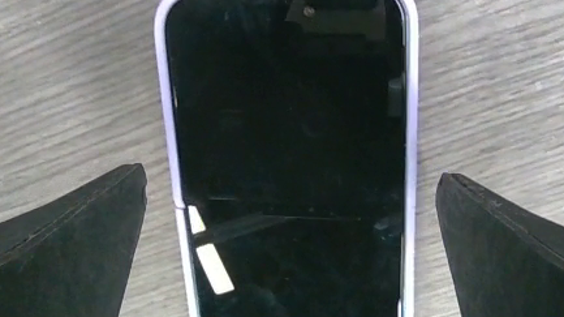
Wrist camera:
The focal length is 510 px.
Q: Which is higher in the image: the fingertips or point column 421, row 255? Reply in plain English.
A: The fingertips are higher in the image.
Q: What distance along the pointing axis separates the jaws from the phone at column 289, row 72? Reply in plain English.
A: It's 1.0 inches.
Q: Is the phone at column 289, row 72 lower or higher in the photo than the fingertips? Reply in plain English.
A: The phone at column 289, row 72 is higher in the photo.
